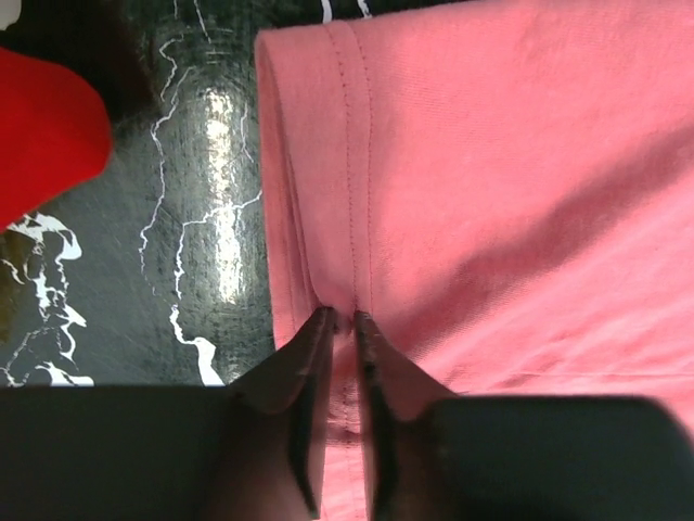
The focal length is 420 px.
**Which is the closer of the two, the point at (561, 223) or the point at (38, 161)?**
Should be the point at (38, 161).

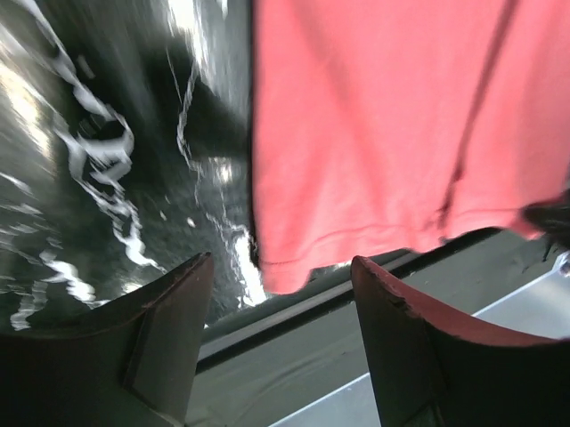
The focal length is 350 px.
**Which is the closer of the two, the point at (427, 230) or the point at (175, 338)?**
Should be the point at (175, 338).

